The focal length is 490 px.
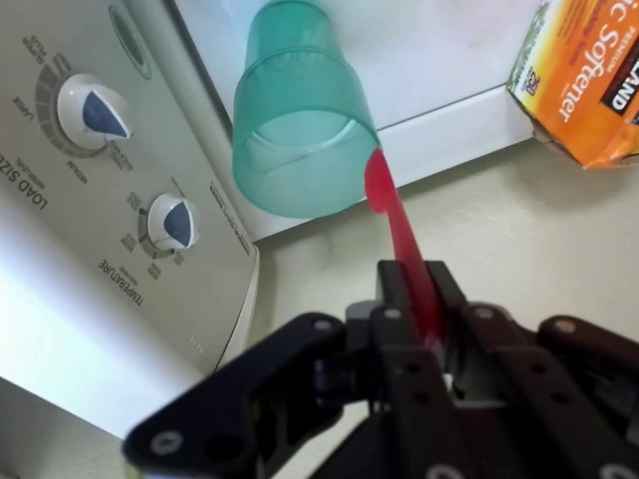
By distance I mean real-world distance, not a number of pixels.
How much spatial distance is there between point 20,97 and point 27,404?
0.43 m

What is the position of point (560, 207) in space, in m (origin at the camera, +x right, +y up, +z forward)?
(0.270, 0.036, 0.548)

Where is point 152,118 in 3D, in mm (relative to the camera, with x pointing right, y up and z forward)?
(-110, 80, 324)

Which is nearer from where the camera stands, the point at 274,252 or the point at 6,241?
the point at 6,241

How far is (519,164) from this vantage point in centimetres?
58.9

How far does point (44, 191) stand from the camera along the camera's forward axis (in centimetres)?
25.0

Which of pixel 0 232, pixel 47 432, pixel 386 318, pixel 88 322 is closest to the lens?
pixel 386 318

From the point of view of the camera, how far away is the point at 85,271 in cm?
27.4

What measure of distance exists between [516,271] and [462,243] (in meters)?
0.06

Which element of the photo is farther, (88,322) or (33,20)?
(88,322)

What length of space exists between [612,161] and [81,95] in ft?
1.23

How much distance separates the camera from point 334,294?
54.0 cm

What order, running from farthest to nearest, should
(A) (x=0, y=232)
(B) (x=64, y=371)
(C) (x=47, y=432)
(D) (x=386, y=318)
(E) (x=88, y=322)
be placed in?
(C) (x=47, y=432), (B) (x=64, y=371), (E) (x=88, y=322), (A) (x=0, y=232), (D) (x=386, y=318)

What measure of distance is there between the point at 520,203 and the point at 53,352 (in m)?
0.49

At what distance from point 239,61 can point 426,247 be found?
0.29 meters

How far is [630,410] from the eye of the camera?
10.6 cm

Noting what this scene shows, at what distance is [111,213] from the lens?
11.57 inches

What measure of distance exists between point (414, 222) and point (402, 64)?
0.680 feet

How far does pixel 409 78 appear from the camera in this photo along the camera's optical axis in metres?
0.43

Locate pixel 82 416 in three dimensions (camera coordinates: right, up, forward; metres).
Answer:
(-0.163, -0.123, 0.337)

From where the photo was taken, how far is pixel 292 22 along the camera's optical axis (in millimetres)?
323

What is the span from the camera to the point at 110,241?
29.7cm
